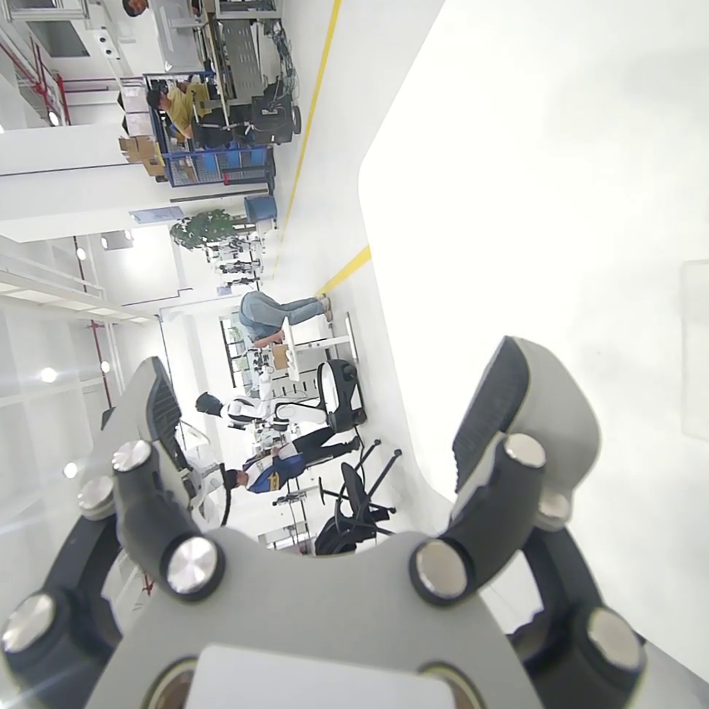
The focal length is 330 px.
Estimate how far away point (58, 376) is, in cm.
503.5
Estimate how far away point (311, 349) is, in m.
3.12
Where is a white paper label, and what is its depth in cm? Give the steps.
Position in the image: (248, 696)
Edge pixels: (189, 695), (451, 695)
Size in the image = 451 − 189 = 262 px
Physical size ≈ 3.5 cm
Distance = focal length × physical size ÷ size in the image = 330 × 3.5 ÷ 262 = 4.4 cm
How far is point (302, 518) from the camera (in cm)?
525.5
